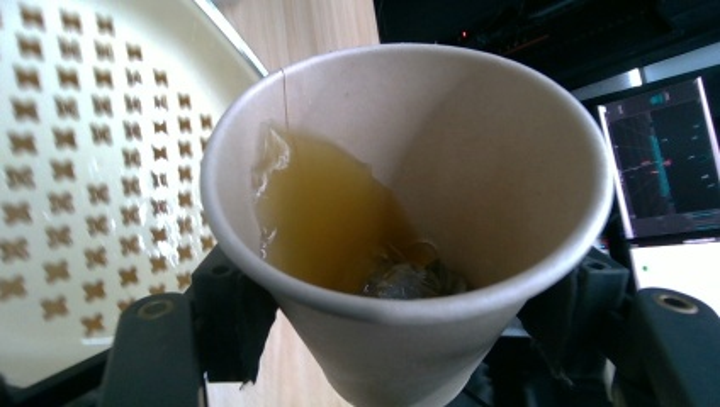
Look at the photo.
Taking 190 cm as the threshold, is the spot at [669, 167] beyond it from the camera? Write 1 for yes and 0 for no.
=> 0
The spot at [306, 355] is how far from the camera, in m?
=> 0.331 m
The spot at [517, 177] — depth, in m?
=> 0.087 m
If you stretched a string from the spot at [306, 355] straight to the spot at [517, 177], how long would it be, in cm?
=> 29.5 cm
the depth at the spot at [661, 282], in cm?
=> 150.6 cm
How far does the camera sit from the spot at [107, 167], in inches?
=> 5.2 in
